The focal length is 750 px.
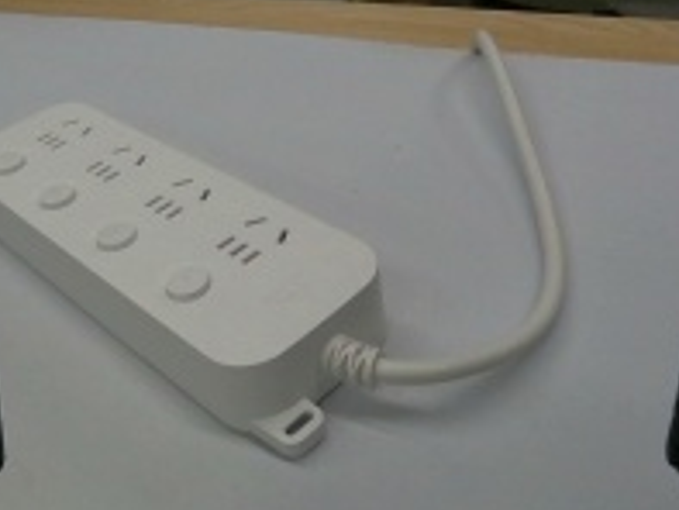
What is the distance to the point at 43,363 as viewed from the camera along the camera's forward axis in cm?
26.3

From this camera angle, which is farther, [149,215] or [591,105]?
[591,105]

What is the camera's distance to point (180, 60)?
45.1cm

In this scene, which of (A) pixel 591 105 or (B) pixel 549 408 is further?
(A) pixel 591 105

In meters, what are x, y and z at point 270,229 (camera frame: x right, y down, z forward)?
(-0.025, -0.009, 0.263)

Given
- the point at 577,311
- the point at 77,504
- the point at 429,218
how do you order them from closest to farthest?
the point at 77,504 < the point at 577,311 < the point at 429,218

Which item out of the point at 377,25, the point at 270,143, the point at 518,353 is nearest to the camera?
the point at 518,353

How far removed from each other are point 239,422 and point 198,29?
329 mm

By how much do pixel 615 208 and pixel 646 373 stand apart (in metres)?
0.086

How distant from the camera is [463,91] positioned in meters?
0.388

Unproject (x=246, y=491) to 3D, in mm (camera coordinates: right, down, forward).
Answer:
(-28, 70, 216)

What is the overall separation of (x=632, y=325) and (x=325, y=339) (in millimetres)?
105

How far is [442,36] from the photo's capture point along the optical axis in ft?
1.558

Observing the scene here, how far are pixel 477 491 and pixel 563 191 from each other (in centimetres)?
14.9

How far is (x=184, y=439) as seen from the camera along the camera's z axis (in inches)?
9.14

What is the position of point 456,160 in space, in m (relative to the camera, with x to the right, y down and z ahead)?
(0.051, -0.042, 0.342)

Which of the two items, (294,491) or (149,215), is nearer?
(294,491)

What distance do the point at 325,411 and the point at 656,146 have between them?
0.198m

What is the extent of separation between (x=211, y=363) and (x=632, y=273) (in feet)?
0.509

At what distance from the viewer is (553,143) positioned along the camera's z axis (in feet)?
1.140

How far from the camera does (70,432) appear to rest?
0.775 feet

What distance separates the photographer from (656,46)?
17.90 inches

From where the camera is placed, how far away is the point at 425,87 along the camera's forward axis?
0.396 metres
